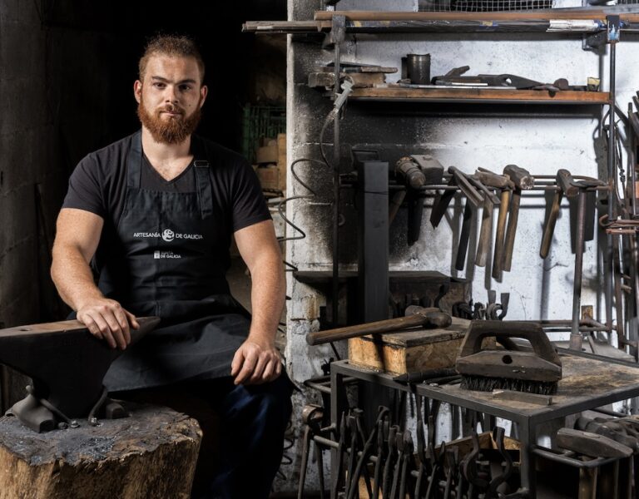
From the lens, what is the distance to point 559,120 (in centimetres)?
418

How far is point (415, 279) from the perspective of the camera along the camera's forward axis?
12.7 feet

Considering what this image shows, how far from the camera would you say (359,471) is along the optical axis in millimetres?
2600

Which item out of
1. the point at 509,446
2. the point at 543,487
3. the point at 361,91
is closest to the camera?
the point at 543,487

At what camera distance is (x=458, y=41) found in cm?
407

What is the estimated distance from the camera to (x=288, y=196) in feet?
13.6

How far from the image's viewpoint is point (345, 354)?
4195 millimetres

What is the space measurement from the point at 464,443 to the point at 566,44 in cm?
213

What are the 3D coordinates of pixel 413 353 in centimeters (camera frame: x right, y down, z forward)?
(29, 32, 257)

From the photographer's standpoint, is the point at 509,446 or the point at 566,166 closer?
the point at 509,446

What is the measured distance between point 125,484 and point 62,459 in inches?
7.3

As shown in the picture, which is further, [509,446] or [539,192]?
[539,192]

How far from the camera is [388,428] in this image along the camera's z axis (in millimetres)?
2623

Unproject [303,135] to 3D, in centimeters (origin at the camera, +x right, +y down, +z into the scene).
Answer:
(-8, -56, 407)

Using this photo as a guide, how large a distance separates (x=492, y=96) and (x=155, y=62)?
1.64 metres

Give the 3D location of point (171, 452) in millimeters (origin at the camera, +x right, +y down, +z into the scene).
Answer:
(-397, 547, 2250)

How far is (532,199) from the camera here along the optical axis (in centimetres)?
420

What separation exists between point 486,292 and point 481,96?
1.00 metres

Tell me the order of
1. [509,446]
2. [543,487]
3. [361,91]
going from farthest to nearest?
[361,91]
[509,446]
[543,487]

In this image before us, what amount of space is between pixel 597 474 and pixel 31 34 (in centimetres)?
511

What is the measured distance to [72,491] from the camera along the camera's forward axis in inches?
83.4

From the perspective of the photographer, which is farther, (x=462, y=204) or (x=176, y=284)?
(x=462, y=204)

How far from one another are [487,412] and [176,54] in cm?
169
